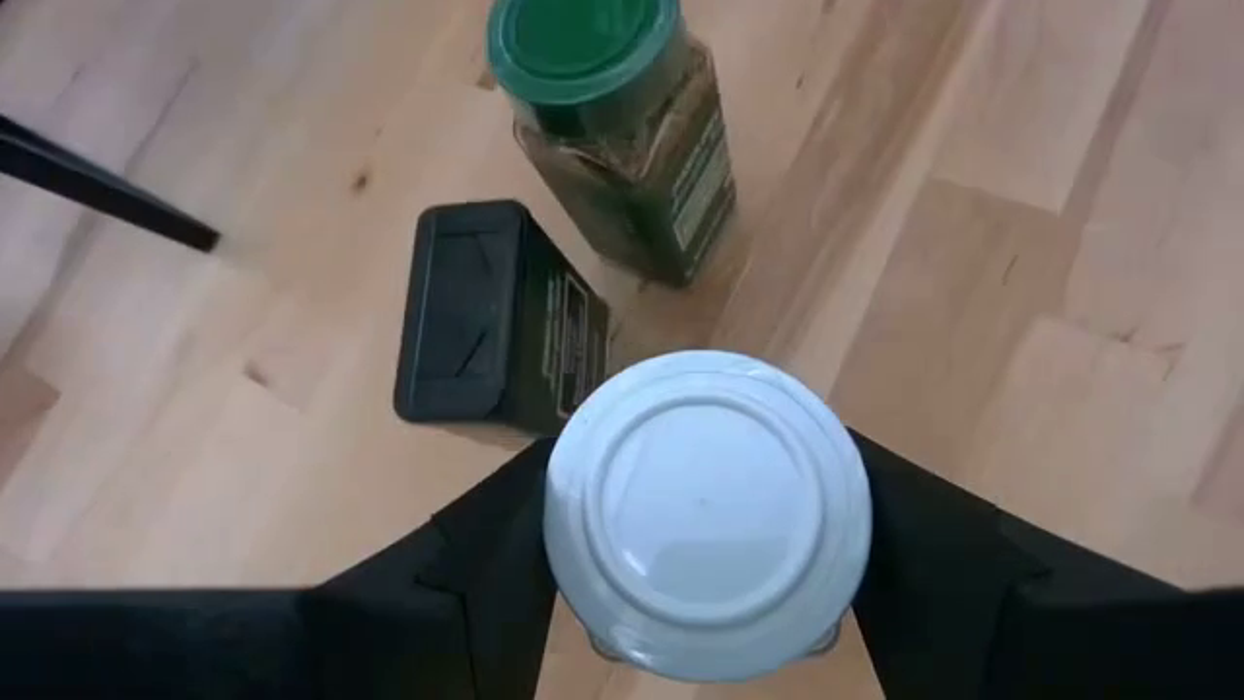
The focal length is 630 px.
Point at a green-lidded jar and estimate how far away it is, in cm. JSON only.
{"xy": [603, 67], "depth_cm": 13.1}
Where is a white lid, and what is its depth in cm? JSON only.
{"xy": [710, 506], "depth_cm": 8.3}
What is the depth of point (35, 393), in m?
0.30
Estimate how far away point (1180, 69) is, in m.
0.21
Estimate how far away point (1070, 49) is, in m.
0.22
